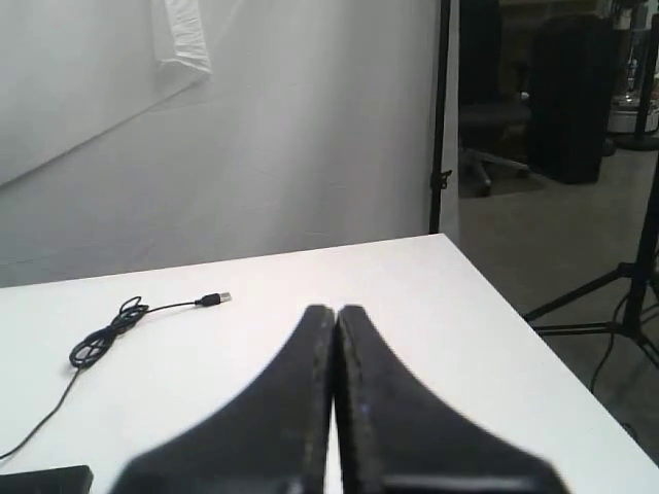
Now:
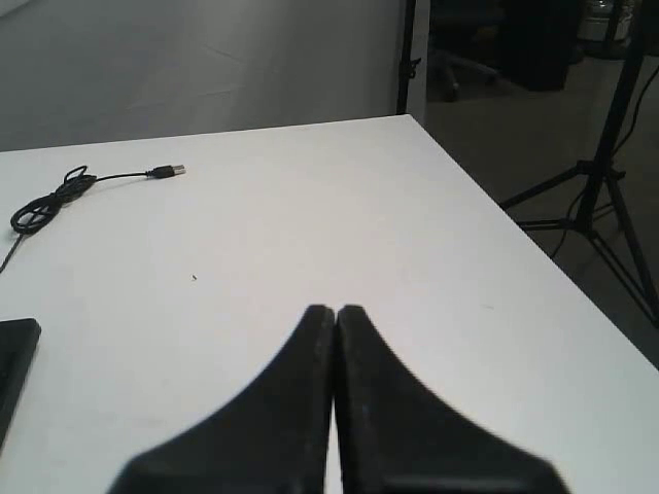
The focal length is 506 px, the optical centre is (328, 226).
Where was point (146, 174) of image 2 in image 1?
[195, 303]
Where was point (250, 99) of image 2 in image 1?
[289, 212]
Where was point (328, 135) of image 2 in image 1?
[365, 257]
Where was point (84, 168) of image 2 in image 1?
[139, 298]
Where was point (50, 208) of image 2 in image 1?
[105, 341]
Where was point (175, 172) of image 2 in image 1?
[221, 300]
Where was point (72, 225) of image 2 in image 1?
[124, 359]
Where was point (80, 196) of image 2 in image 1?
[132, 327]
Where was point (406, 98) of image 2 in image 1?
[438, 206]
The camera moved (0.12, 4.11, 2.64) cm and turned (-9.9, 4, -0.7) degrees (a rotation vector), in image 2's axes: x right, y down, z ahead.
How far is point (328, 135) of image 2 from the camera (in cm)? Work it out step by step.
In image 1: (365, 257)
Lens distortion: small
Without the rotation = (365, 257) rotated by (9.9, -4, 0.7) degrees = (330, 170)
Disparity in y = 170 - 135 = 35 px
Pixels from centre = 170 - 226 = -56 px
Depth = (focal length * move down - pixels from centre * move ahead) / disparity = (506 * 4.11 - (-56) * 2.64) / 35 = (2079.66 - (-147.84)) / 35 = 2227.5 / 35 = 63.6 cm
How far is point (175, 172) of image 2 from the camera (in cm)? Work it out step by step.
In image 1: (221, 300)
Lens distortion: small
Without the rotation = (221, 300) rotated by (9.9, -4, 0.7) degrees = (184, 211)
Disparity in y = 211 - 172 = 39 px
Pixels from centre = 211 - 226 = -15 px
Depth = (focal length * move down - pixels from centre * move ahead) / disparity = (506 * 4.11 - (-15) * 2.64) / 39 = (2079.66 - (-39.6)) / 39 = 2119.26 / 39 = 54.3 cm
